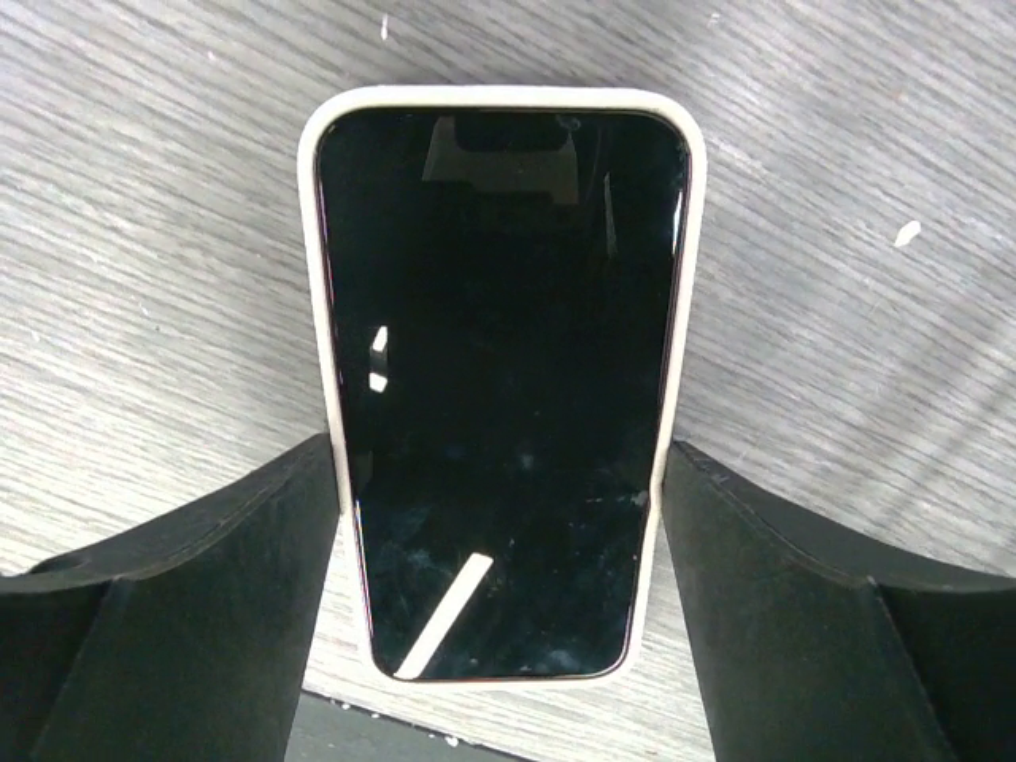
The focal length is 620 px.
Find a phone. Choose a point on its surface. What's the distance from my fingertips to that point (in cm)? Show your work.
Where the fingertips would meet: pixel (498, 455), depth ≈ 14.9 cm
Phone: pixel (502, 234), depth ≈ 11.9 cm
Forward = object depth - fingertip depth = 11.9 - 14.9 = -3.0 cm
Right of the fingertips ≈ 0.1 cm
Down from the fingertips ≈ -4.6 cm
Distance = sqrt(forward^2 + right^2 + down^2) = sqrt((-3.0)^2 + 0.1^2 + (-4.6)^2) = 5.5 cm
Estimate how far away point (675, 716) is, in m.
0.195
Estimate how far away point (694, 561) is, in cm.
11.8
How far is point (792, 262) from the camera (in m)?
0.133
